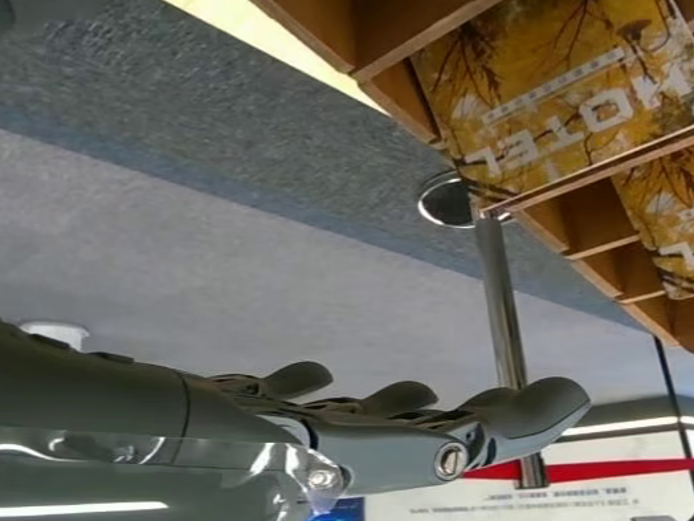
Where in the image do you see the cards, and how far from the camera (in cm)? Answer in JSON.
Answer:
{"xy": [579, 66], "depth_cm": 12.2}

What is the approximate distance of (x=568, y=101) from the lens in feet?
0.406

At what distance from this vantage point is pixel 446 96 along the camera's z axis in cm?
14.1

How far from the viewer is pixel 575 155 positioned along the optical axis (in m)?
0.124

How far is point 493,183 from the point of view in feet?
0.447

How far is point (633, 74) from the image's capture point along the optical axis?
0.116m

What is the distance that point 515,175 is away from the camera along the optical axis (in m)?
0.133

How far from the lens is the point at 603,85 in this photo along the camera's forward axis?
11.9cm

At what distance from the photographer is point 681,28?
11.0 centimetres
